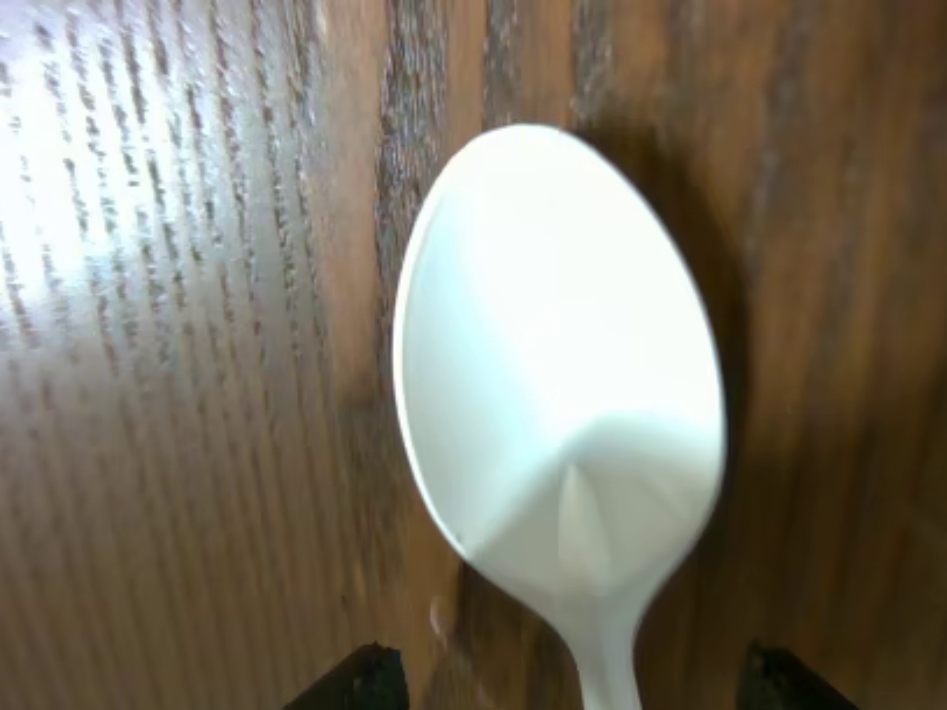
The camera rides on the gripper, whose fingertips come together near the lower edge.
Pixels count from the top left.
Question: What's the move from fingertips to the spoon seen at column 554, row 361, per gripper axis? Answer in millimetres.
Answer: Left: 0 millimeters; up: 39 millimeters; forward: 12 millimeters.

